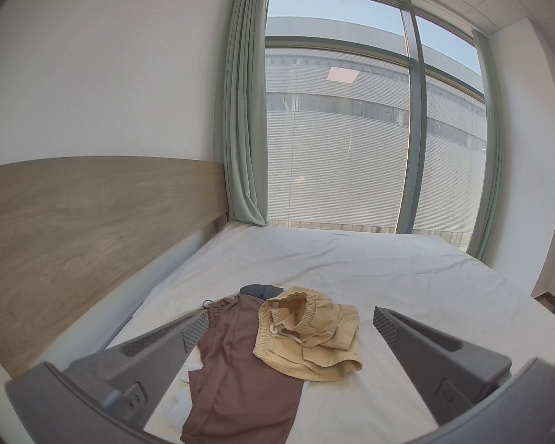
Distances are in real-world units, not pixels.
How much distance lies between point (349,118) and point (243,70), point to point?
93.9cm.
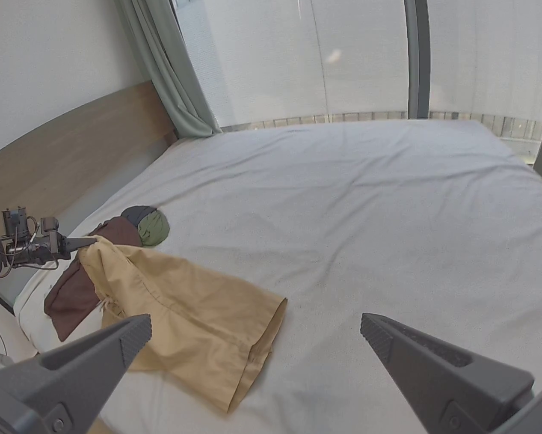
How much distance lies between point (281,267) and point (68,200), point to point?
103.2cm.
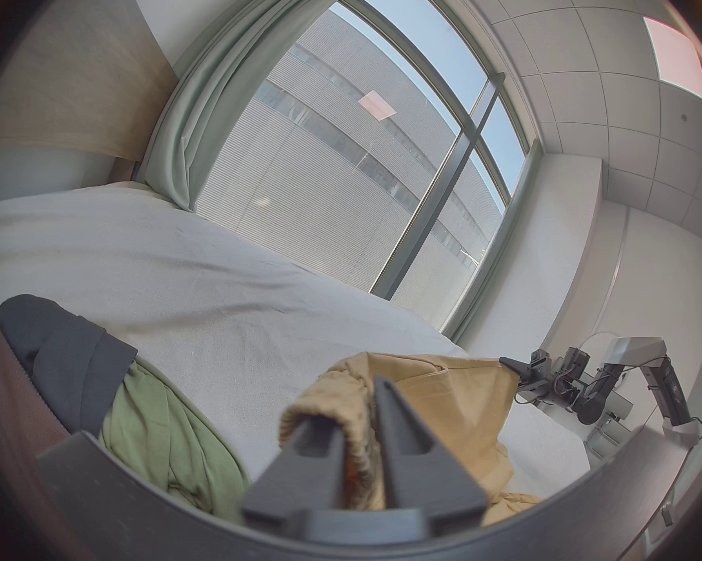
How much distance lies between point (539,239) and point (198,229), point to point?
259.6cm.
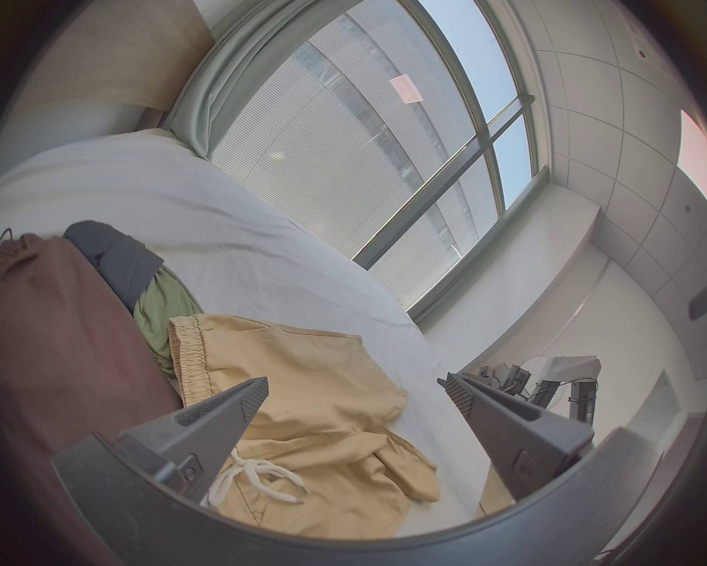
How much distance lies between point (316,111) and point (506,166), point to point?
191.2cm.
